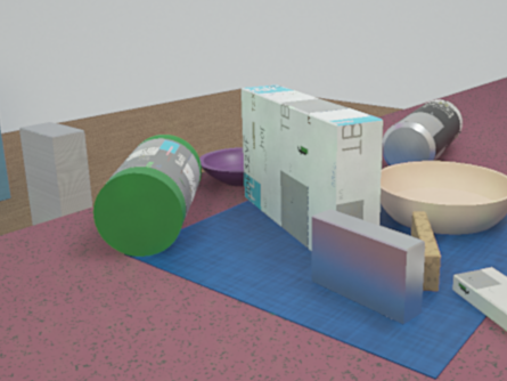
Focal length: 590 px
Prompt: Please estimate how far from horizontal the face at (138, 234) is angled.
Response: approx. 90°

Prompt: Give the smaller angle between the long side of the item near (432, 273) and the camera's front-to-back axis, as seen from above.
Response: approx. 10°

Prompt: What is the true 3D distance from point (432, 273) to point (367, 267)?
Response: approx. 4.7 centimeters

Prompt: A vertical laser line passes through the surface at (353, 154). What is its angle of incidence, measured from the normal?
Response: approx. 90°

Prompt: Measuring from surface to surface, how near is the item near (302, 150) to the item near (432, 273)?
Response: approx. 2.5 centimeters

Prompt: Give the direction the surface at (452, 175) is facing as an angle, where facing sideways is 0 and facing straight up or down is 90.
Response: approx. 16°

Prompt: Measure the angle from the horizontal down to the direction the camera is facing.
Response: approx. 19°

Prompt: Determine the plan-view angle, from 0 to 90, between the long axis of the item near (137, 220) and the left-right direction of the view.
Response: approx. 88°

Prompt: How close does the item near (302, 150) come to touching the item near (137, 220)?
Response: approx. 3.7 centimeters

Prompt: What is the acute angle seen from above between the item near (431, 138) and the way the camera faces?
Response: approx. 31°

